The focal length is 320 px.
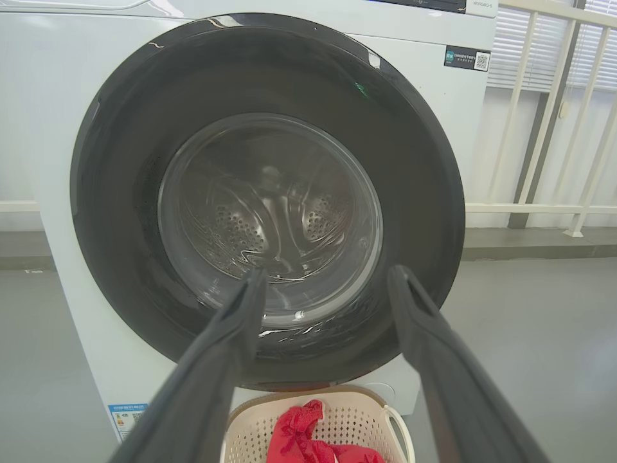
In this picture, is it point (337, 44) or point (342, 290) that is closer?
point (337, 44)

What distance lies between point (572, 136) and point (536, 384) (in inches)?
52.42

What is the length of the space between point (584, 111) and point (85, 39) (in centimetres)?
194.5

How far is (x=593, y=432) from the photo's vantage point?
63.5cm

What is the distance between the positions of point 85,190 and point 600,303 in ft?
5.464

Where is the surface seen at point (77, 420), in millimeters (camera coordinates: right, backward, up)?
(-513, -688, -421)

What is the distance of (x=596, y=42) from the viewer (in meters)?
1.367

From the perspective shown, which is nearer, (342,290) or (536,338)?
(342,290)

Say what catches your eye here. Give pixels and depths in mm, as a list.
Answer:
- cream basket [369,408]: 581 mm

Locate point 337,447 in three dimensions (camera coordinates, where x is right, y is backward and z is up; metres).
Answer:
(0.054, -0.548, -0.396)

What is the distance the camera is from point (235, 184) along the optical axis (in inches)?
19.29

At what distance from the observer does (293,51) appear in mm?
352

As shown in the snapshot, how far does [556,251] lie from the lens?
1530mm

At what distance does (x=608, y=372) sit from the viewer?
80.9 cm

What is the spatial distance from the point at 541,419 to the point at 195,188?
907mm

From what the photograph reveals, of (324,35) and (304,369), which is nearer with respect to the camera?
(324,35)

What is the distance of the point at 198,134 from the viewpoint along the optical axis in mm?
422

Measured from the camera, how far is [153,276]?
1.524 ft
